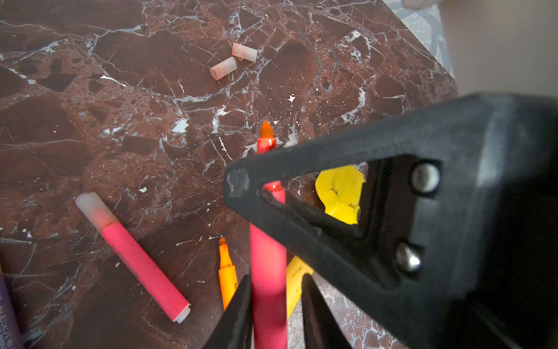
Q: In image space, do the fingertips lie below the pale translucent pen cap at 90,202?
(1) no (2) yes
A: (2) yes
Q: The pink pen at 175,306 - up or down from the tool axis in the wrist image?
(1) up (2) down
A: (2) down
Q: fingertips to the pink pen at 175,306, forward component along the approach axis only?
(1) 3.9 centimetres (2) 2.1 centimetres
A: (1) 3.9 centimetres
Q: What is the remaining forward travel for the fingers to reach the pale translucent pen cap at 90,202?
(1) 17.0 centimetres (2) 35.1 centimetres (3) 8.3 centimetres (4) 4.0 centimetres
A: (3) 8.3 centimetres
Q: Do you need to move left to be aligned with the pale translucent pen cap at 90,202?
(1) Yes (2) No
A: (1) Yes
